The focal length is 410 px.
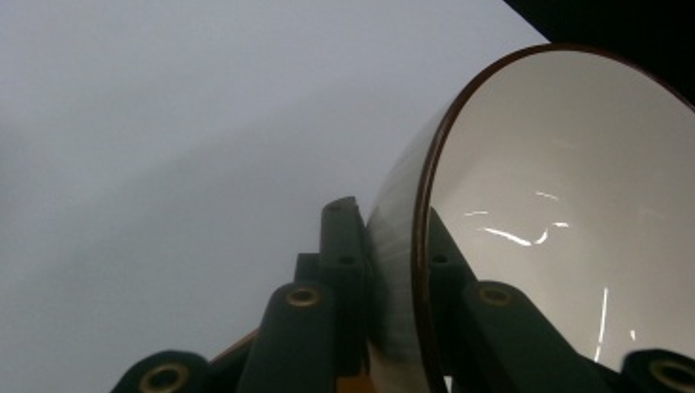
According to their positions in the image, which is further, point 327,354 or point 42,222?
point 42,222

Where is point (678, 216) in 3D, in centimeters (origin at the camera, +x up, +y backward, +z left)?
(-0.5, -11.3, -9.0)

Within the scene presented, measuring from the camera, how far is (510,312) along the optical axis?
0.063m

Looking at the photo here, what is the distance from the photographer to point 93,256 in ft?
0.475

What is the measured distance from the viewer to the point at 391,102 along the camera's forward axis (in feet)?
0.820

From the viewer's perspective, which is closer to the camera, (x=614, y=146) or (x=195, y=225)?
(x=614, y=146)

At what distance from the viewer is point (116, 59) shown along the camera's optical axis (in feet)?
0.634

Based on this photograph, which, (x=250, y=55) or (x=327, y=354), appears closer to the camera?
(x=327, y=354)

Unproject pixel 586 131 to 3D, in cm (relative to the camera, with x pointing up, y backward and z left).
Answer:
(1.8, -11.4, -6.6)

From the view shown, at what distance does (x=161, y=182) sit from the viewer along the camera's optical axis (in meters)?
0.169

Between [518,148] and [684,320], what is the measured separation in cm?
6.4

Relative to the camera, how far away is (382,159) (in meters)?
0.223

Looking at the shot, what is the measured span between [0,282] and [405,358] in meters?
0.139

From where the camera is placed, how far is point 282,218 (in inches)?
7.13

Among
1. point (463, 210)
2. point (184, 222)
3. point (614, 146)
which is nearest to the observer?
point (614, 146)

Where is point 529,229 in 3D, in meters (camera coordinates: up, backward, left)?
(-0.011, -0.140, -0.062)

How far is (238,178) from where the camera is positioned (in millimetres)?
184

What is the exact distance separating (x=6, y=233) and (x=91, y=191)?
3.0 cm

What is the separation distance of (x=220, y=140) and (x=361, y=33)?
0.453 ft

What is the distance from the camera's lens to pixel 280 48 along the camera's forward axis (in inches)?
9.42

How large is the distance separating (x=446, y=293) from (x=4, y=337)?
139mm

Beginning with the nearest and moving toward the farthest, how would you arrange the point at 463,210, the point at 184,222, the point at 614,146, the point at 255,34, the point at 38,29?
1. the point at 614,146
2. the point at 463,210
3. the point at 184,222
4. the point at 38,29
5. the point at 255,34

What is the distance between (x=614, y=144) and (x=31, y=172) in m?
0.198
